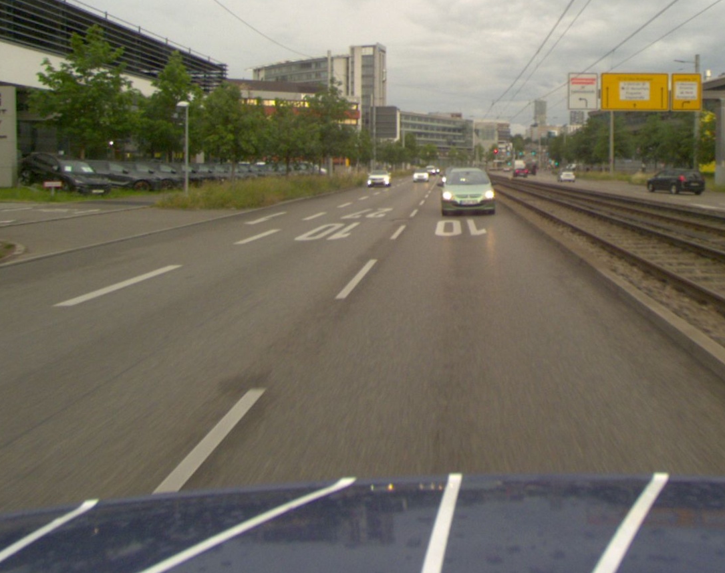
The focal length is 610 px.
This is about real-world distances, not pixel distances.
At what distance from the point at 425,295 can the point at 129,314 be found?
361 centimetres

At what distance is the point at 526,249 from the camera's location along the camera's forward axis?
11531mm

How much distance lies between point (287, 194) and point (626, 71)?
26251 mm

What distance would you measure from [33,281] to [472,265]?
721 cm

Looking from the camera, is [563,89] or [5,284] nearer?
[5,284]

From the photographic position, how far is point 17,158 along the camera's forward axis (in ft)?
97.5

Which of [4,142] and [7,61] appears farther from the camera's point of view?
[7,61]

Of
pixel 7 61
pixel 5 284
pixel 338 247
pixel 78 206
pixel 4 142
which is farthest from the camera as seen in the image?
pixel 7 61

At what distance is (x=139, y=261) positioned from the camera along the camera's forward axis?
1293cm

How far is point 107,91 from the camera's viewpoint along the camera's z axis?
109 ft

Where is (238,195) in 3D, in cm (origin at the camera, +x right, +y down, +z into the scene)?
(-496, -388, 2623)

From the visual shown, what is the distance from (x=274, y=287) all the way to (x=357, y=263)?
213cm

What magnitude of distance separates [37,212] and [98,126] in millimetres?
14836

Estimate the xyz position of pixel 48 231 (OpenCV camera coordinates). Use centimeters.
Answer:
(-803, -160, 1743)

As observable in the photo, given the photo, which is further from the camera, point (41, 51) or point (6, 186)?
point (41, 51)

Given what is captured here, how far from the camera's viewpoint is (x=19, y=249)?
14.4m

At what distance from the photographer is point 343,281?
9408 millimetres

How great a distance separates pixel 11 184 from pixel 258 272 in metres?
24.0

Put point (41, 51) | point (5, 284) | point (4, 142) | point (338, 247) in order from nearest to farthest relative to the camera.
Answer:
point (5, 284) < point (338, 247) < point (4, 142) < point (41, 51)

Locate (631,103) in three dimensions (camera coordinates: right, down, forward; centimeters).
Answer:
(1947, -1287, 4003)

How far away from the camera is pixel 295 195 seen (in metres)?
31.9

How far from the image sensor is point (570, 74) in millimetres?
40262

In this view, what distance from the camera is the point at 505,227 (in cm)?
1540
